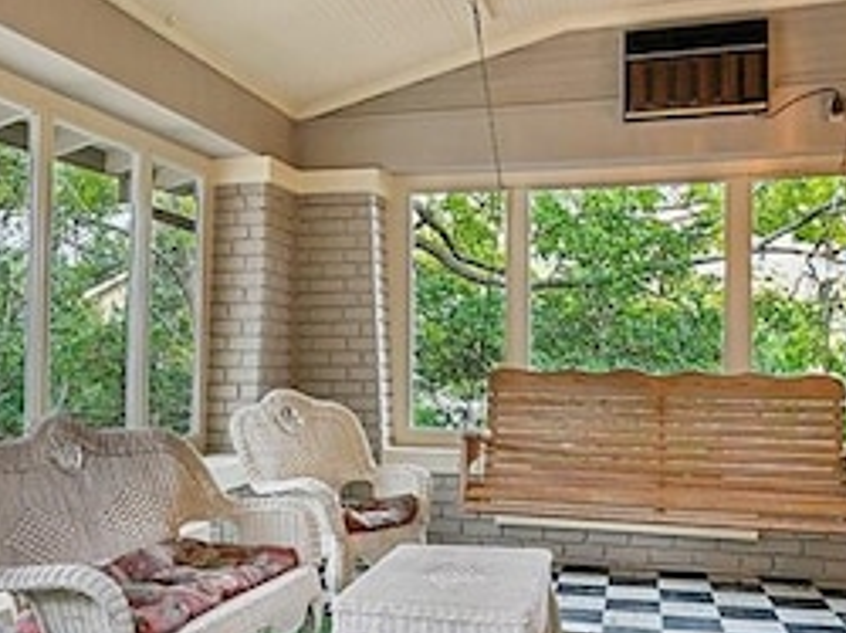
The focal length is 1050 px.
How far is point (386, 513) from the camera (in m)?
4.742
